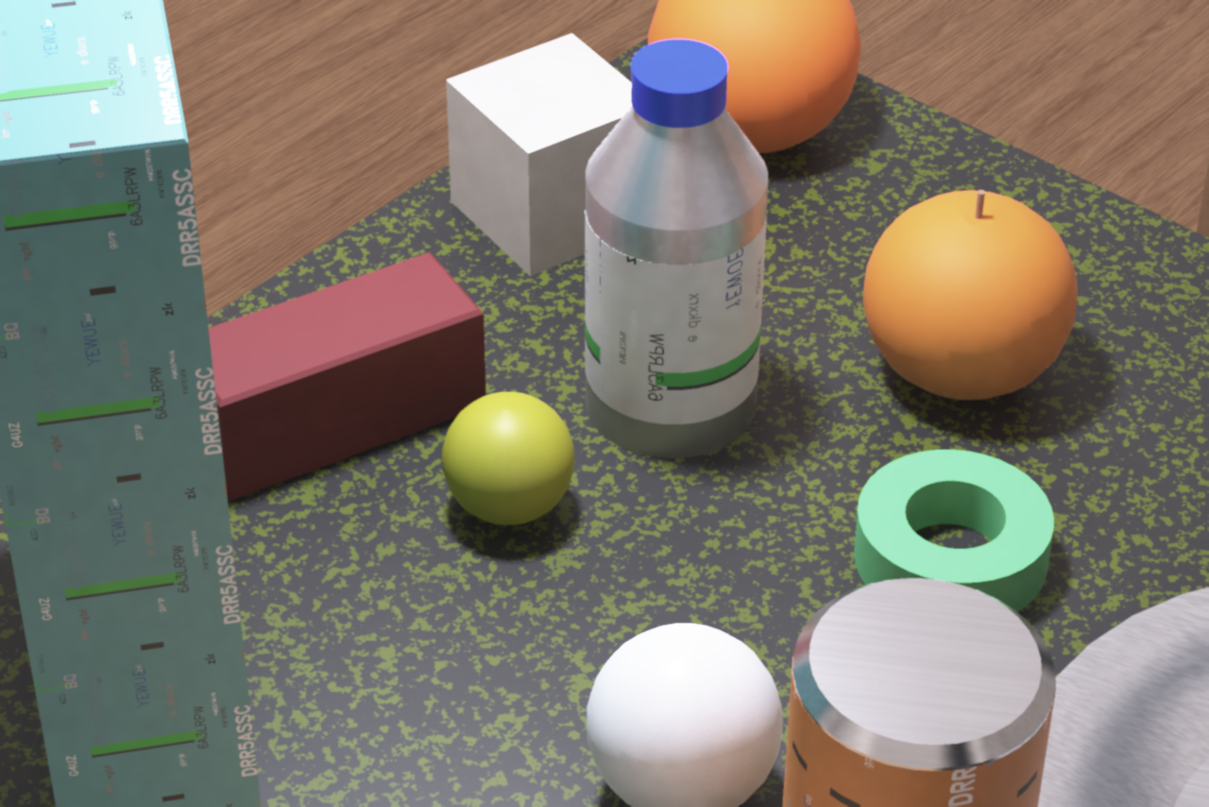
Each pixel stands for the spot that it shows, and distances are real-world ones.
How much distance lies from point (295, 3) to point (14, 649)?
2002mm

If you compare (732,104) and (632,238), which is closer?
(632,238)

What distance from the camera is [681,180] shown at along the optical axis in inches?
35.16

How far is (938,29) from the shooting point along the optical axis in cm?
280.0

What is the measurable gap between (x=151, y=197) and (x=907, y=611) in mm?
228

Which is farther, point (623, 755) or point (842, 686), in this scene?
point (623, 755)

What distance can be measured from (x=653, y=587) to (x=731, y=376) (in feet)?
0.260

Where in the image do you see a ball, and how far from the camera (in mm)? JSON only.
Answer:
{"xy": [684, 719], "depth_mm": 800}

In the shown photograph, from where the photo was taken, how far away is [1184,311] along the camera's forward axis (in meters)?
1.018

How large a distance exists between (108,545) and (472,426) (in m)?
0.240

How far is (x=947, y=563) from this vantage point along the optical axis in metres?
0.892

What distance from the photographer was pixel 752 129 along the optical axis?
1.055 meters

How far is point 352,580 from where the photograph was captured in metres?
0.913

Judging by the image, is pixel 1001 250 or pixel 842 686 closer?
pixel 842 686

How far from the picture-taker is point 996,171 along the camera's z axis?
3.549ft

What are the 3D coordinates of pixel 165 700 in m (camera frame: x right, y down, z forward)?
(-0.110, 0.075, 0.721)

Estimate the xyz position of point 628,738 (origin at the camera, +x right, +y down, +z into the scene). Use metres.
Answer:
(0.007, 0.094, 0.805)

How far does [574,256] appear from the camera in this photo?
1.040m
